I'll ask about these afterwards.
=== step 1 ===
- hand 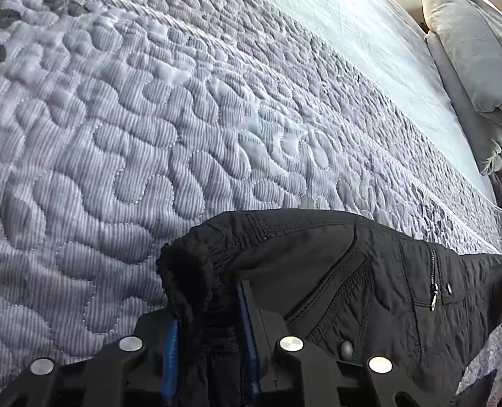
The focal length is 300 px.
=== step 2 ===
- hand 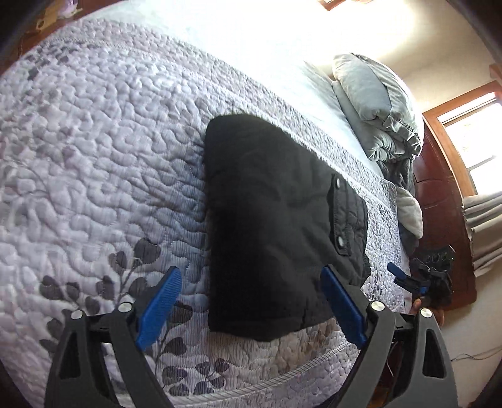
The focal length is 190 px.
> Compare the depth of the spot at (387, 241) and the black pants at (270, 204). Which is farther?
The spot at (387, 241).
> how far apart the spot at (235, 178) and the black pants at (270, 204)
Approx. 3.9 centimetres.
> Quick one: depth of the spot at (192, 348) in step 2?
Approx. 14.2 centimetres.
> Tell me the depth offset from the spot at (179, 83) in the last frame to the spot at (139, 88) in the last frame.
Approx. -4.9 centimetres.
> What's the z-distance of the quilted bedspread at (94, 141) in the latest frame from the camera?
Approx. 14.0 centimetres.
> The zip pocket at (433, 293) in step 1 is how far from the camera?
Approx. 23.9 centimetres.
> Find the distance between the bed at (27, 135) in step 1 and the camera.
Approx. 10.6 centimetres.
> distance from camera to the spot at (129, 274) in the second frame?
Approx. 13.3 centimetres.
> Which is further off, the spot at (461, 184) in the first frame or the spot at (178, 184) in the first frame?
The spot at (461, 184) in the first frame.
